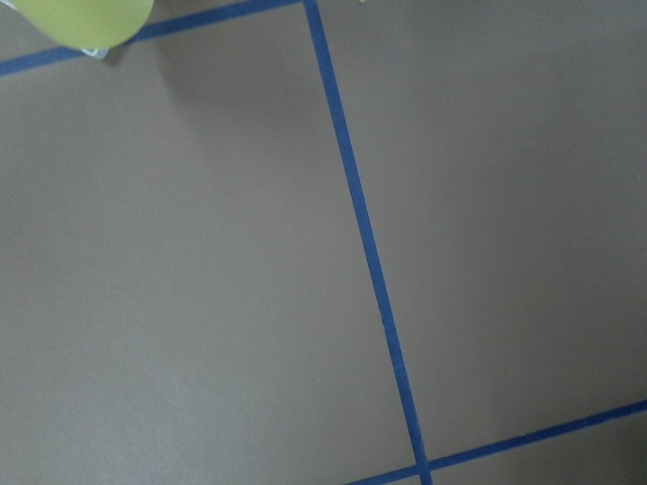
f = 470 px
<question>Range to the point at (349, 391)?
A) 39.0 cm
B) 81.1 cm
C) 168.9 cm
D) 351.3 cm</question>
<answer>A</answer>
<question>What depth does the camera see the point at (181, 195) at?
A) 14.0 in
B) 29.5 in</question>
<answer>A</answer>
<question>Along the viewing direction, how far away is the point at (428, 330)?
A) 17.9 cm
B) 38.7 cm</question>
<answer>B</answer>
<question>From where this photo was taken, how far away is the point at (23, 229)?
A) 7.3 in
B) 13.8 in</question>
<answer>B</answer>
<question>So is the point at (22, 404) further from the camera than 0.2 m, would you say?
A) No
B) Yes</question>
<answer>B</answer>
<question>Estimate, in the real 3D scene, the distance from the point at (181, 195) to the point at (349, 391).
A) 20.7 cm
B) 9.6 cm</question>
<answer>A</answer>
